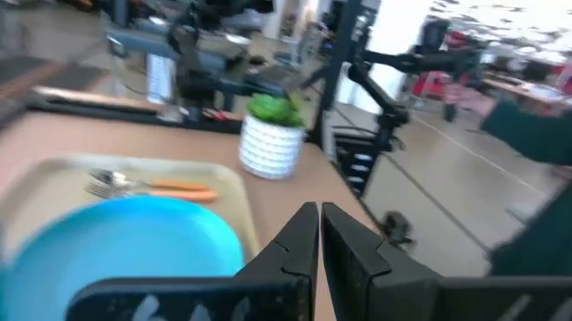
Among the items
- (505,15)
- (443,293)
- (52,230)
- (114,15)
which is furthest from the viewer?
(505,15)

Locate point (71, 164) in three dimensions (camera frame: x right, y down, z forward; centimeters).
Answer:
(-39.0, 0.8, 55.1)

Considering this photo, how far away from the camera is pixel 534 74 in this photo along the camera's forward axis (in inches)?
169.54

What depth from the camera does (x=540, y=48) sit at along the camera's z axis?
14.209ft

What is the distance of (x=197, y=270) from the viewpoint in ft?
1.330

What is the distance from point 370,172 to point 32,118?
3.066 ft

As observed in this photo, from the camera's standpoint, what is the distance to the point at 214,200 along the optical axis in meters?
0.559

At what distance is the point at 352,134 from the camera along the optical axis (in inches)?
41.68

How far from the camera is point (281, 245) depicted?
0.234 ft

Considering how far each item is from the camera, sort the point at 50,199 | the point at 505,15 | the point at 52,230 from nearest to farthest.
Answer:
the point at 52,230 < the point at 50,199 < the point at 505,15

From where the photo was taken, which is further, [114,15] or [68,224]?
[114,15]

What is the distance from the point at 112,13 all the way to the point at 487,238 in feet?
9.399

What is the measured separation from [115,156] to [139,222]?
184 mm

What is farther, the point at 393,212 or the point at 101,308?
the point at 393,212

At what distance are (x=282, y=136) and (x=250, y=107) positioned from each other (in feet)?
0.309

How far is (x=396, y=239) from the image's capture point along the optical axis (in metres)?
0.538

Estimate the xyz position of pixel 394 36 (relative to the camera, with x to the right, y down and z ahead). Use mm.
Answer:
(1513, -1732, 4161)

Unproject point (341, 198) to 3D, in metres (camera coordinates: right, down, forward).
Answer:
(0.124, 0.085, 0.673)

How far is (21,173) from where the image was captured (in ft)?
1.557

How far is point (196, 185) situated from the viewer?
57.5 cm

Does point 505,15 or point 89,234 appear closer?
point 89,234

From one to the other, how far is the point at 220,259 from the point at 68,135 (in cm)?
47.7

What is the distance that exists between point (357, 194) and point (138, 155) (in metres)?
0.491
